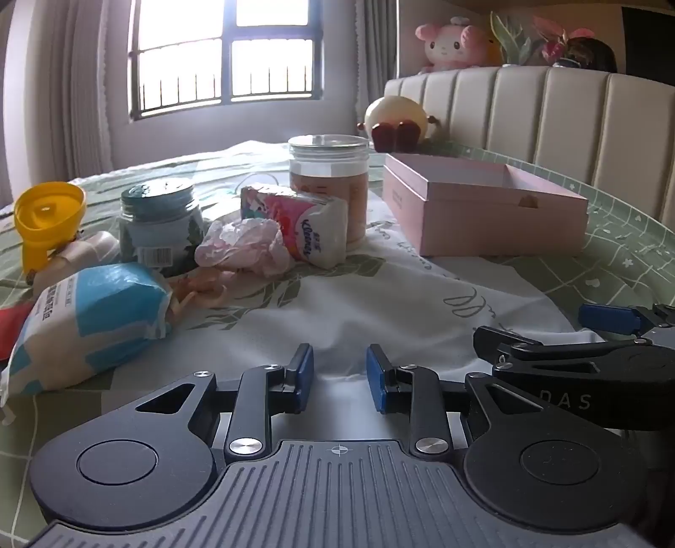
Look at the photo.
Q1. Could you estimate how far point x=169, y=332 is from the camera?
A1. 17.5 cm

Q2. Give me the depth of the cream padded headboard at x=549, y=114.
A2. 57.3 cm

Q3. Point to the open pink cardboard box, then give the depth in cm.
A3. x=485, y=207, 25.2 cm

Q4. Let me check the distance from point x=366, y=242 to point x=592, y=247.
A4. 27.6 cm

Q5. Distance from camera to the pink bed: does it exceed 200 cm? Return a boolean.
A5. can't see any pink bed

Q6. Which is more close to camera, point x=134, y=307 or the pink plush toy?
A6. point x=134, y=307

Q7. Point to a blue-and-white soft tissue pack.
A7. x=93, y=325

